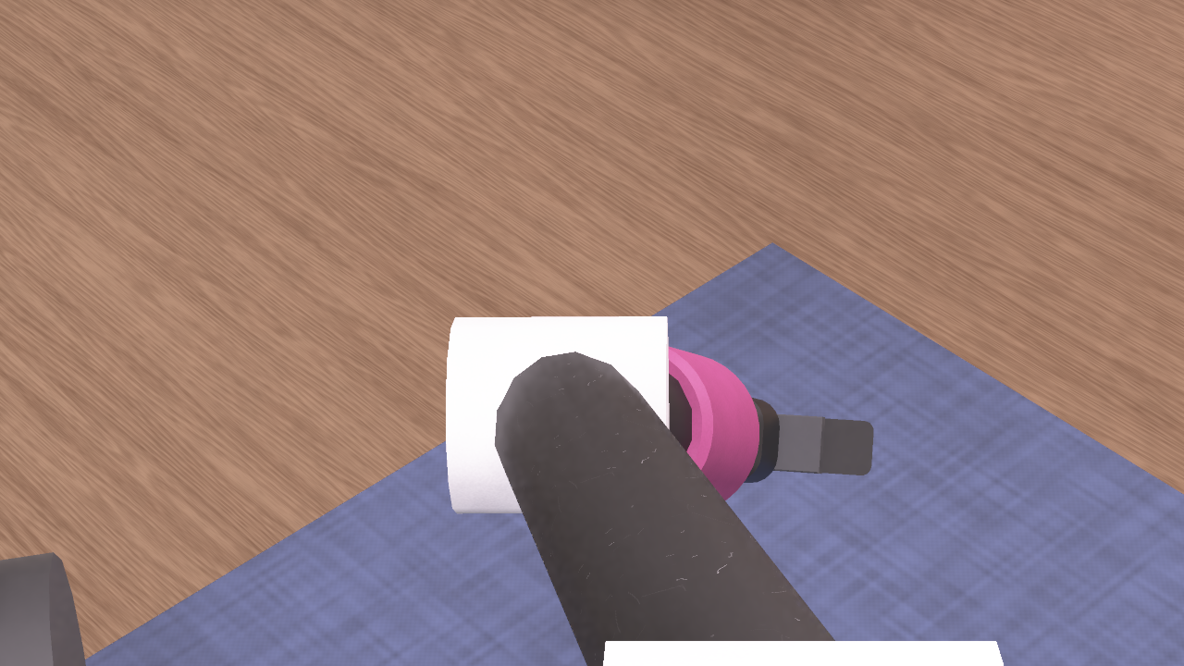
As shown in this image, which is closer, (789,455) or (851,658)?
(851,658)

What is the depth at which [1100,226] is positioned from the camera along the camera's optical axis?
2743 millimetres

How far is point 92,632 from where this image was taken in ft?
7.595

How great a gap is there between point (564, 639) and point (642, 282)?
5.482 ft

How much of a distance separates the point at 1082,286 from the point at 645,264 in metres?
0.476

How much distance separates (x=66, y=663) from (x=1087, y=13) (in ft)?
8.004

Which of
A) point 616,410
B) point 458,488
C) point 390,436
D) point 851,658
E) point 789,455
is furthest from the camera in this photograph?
point 390,436

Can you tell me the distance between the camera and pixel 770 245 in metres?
1.235

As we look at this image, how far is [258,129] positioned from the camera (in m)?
2.943

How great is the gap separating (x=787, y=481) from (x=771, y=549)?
44 millimetres

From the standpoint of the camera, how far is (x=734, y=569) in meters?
0.481

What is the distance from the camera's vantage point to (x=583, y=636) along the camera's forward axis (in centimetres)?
51.5

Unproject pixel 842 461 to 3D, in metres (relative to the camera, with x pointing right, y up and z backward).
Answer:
(0.092, -0.047, -0.903)

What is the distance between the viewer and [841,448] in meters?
0.903

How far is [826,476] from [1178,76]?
1.990m

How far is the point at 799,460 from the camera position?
2.958ft

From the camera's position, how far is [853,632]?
103.1cm

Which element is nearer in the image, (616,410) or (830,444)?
(616,410)

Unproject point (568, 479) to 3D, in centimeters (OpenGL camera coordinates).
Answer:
(-0.6, -3.5, -58.9)

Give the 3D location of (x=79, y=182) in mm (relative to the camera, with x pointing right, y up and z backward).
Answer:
(-598, 175, -2871)

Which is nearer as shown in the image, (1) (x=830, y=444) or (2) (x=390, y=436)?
(1) (x=830, y=444)

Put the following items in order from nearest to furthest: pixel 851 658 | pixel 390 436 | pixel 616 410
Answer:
pixel 851 658 → pixel 616 410 → pixel 390 436

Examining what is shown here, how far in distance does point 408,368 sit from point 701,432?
5.909 ft
